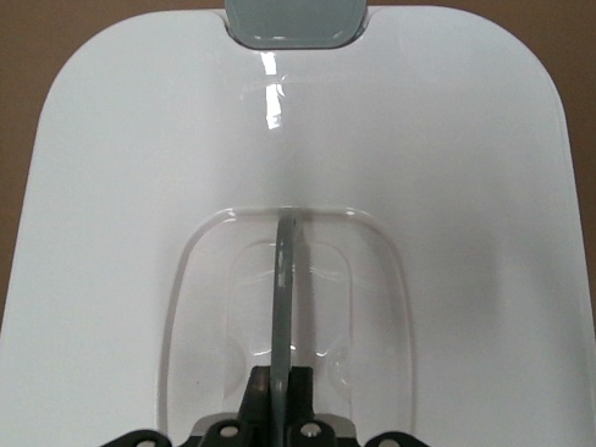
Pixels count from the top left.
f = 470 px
The distance from the camera to the lid near 136,224 is 20.1 centimeters.
Of the spot at pixel 472,352 and the spot at pixel 154,67, the one farther from the camera is the spot at pixel 154,67.
The spot at pixel 126,327 lies at a distance from the lid near 136,224 of about 4.3 centimeters.
A straight line from the spot at pixel 472,352 to the spot at pixel 154,67 would be 18.0 centimeters long.
Relative to the camera, the spot at pixel 115,103 sits at a depth of 20.8 centimeters.
The distance separating the spot at pixel 115,103 and the spot at pixel 143,147 is roughly 2.3 centimeters.
The estimated depth of the spot at pixel 143,147 from the camera is 20.7 centimeters.
Judging by eye, the spot at pixel 126,327 is 18.9 centimeters from the camera.
